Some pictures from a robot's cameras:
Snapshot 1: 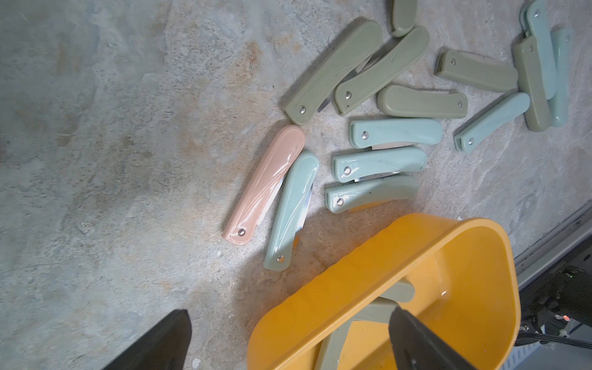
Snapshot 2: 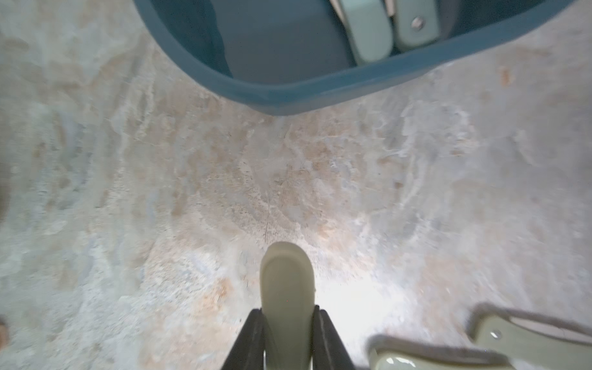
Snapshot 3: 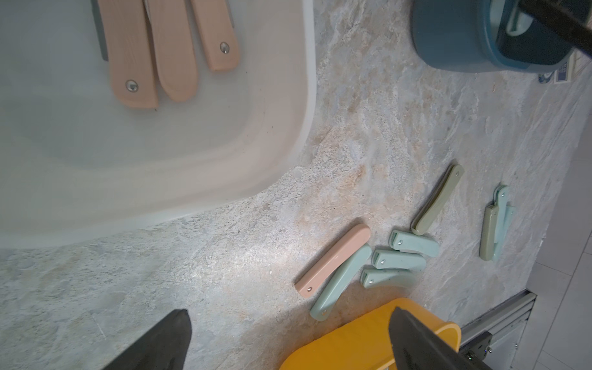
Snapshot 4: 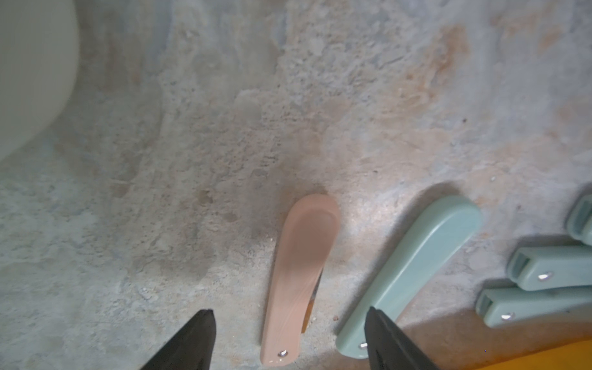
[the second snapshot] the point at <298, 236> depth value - 13.6 centimetres
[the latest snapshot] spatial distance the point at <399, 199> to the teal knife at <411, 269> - 3.4 centimetres
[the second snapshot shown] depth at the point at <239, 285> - 13.9 centimetres
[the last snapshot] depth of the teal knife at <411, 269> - 10.1 centimetres
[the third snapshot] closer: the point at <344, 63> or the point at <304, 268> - The point at <344, 63>
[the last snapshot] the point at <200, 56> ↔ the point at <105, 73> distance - 3.1 centimetres
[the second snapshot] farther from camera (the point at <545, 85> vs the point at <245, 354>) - The point at <545, 85>
